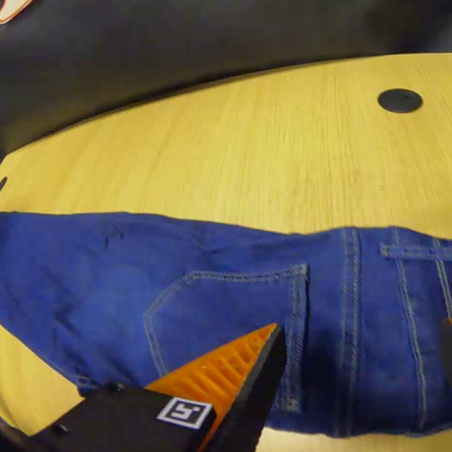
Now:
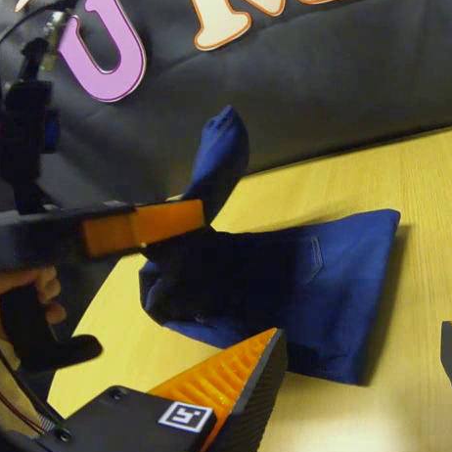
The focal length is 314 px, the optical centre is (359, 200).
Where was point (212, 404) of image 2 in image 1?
on the gripper
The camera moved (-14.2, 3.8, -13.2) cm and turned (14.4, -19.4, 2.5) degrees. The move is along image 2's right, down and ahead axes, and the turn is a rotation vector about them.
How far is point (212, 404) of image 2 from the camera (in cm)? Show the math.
Match in image 1: it moves with the camera, so can't triangulate
Depth by eye ≈ 7.6 cm
